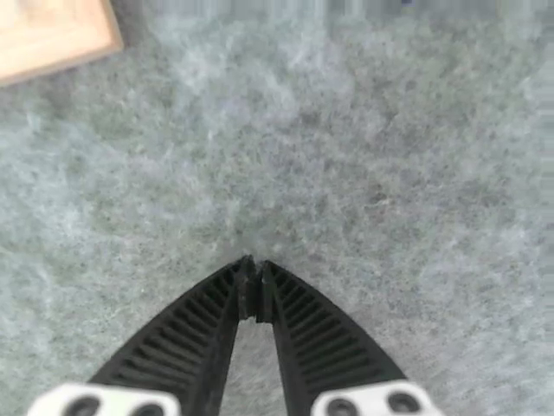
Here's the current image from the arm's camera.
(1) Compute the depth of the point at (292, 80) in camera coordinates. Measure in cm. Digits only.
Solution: 11.3
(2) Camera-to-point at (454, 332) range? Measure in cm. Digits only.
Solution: 13.7
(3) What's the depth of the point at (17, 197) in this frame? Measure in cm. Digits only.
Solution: 11.2
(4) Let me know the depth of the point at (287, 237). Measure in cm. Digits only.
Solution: 12.3
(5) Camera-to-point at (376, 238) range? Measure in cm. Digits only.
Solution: 12.6
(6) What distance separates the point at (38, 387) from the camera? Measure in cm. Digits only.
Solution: 12.5
